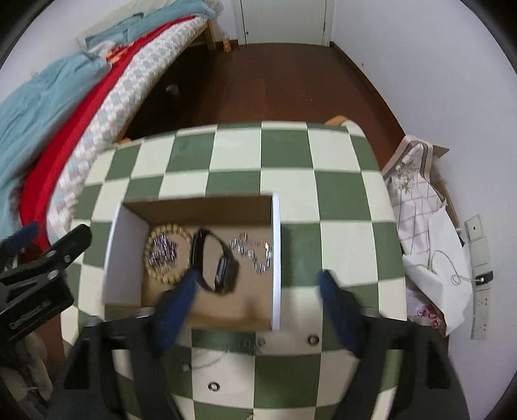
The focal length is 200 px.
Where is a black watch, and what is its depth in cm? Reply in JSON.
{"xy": [223, 271], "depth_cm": 19.4}
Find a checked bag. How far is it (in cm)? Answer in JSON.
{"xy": [416, 200], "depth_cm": 49.5}
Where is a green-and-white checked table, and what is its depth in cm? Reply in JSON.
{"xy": [290, 155], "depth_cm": 28.2}
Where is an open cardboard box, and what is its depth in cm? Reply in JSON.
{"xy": [125, 255], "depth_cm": 19.6}
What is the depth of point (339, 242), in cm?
23.0
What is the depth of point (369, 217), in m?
0.239
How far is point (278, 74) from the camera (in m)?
1.121
